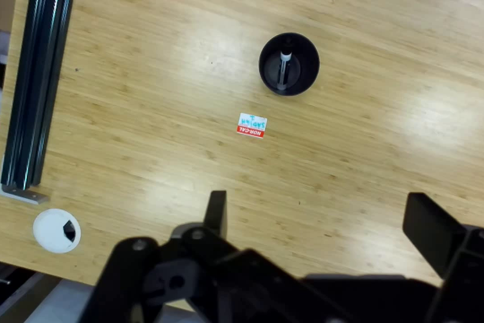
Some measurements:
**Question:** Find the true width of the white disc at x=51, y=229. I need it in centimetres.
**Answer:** 9.6 cm or so.

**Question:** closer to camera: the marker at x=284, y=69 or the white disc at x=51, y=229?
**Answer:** That's the marker.

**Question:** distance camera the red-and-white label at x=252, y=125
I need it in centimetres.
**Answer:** Looks like 62.1 cm.

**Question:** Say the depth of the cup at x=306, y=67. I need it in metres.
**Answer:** 0.537 m from the camera.

